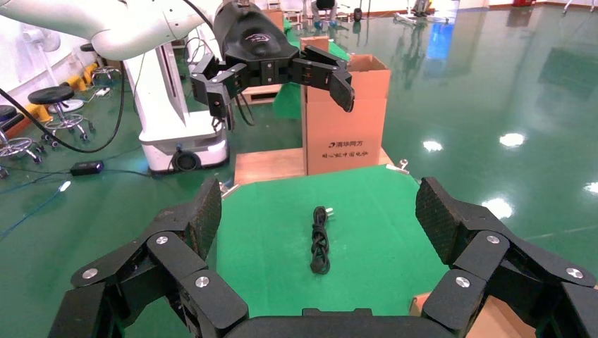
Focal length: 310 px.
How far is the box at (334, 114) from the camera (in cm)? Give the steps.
Physical size ≈ 40.5 cm
Edges: (302, 115), (385, 113)
Size in the image = √((385 − 302)² + (115 − 113)²) = 83 px
Depth = focal length × physical size / size in the image = 310 × 40.5 / 83 = 151.3 cm
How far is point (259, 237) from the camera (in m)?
0.754
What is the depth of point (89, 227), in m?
1.805
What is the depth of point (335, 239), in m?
0.742
